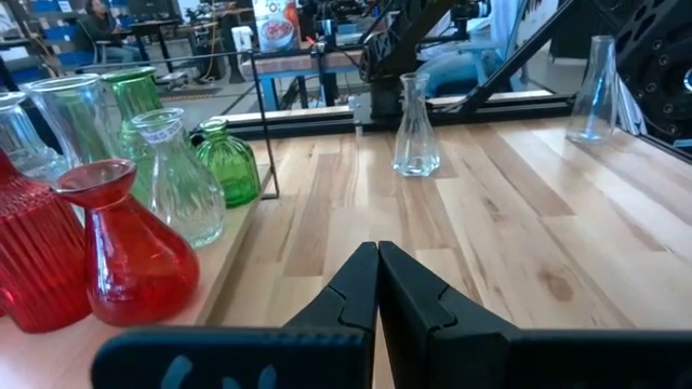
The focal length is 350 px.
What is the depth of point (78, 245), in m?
0.234
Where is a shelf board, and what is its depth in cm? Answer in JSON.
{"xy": [47, 360], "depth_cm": 21.2}
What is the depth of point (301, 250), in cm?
36.1
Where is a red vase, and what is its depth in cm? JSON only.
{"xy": [44, 302], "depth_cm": 22.3}
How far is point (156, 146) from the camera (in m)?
0.264
